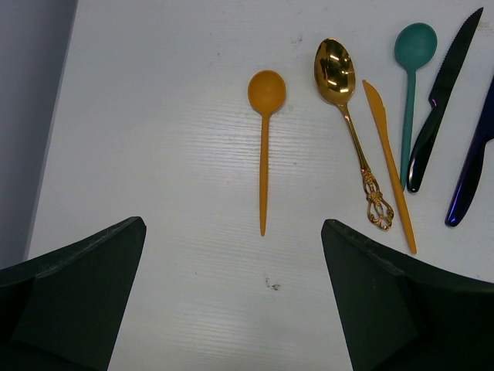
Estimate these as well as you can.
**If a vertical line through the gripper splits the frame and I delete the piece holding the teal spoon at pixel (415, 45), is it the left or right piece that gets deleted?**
right

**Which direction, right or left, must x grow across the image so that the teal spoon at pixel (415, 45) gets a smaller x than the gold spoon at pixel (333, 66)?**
left

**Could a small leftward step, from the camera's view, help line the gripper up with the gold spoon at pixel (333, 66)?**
no

